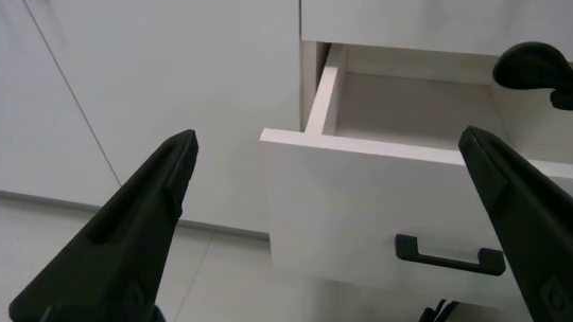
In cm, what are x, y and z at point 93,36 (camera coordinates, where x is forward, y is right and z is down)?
(48.9, -26.2, -17.0)

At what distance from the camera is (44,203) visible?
0.91 m

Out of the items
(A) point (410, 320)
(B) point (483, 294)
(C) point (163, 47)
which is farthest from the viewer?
(A) point (410, 320)

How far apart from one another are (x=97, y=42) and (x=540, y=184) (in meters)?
0.55

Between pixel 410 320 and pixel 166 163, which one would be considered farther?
pixel 410 320

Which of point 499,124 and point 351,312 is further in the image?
point 351,312

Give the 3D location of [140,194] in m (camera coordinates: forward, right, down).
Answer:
(0.098, -0.040, 0.009)

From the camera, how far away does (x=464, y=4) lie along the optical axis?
36.2 cm

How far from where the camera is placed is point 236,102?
1.668ft

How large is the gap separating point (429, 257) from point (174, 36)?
0.41m

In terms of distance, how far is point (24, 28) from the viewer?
506 millimetres

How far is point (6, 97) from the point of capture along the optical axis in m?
0.61

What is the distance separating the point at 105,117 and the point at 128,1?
21.2 cm

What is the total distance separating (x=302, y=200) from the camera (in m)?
0.34

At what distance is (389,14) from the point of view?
1.264ft

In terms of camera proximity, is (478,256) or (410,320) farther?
(410,320)

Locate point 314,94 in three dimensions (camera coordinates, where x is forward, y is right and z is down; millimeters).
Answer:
(481, 39, -92)

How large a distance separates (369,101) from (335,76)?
196 millimetres

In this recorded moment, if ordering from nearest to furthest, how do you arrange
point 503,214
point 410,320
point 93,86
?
point 503,214
point 93,86
point 410,320

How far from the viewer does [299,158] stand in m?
0.30

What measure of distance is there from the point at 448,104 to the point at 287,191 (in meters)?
0.42

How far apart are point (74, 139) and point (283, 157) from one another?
0.50m

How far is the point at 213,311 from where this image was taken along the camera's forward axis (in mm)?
685
